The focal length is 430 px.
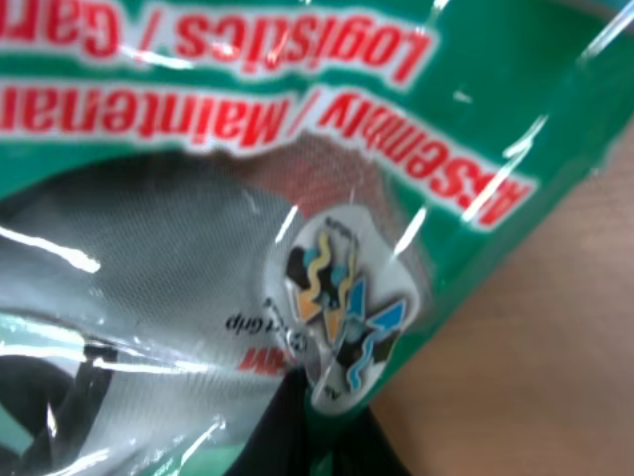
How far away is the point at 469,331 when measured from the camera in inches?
3.65

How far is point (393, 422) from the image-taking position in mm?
108

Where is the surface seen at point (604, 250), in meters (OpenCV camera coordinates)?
(0.055, 0.002, 0.081)

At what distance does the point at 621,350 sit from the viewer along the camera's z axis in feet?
0.31

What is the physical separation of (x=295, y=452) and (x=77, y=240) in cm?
7.7

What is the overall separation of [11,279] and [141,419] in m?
0.05

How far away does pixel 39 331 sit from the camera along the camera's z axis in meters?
0.11

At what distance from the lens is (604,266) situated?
0.08 metres

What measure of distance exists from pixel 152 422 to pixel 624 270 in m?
0.11

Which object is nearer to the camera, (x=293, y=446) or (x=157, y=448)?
(x=293, y=446)

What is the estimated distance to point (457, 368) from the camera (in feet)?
0.32

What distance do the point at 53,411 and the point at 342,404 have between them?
0.09 meters

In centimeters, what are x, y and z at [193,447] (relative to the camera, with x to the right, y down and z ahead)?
(-3.1, 5.3, 11.0)

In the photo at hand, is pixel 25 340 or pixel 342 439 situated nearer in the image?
pixel 342 439

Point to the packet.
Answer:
(165, 198)

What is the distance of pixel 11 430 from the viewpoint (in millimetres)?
119

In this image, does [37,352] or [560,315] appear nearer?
[560,315]

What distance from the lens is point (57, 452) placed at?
117 mm
